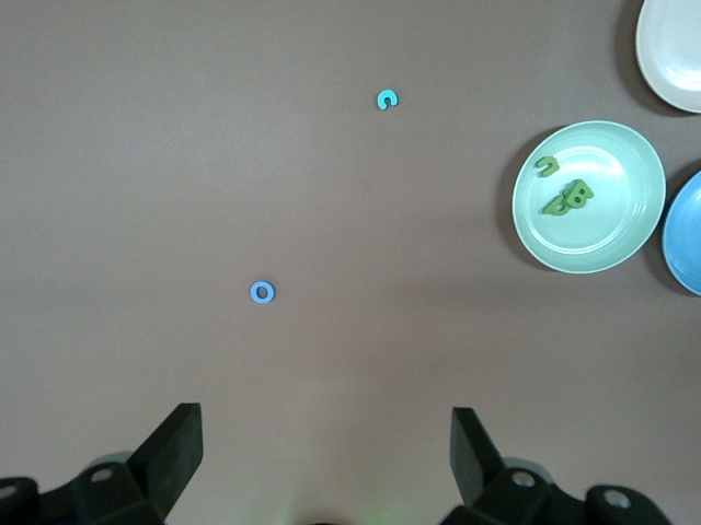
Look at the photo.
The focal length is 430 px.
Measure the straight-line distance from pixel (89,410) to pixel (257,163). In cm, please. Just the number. 47.1
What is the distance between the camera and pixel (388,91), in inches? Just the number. 21.3
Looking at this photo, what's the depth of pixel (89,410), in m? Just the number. 0.659
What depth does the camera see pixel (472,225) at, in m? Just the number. 0.586
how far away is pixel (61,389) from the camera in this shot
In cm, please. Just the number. 65.2
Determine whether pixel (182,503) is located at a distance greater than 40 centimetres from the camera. Yep.
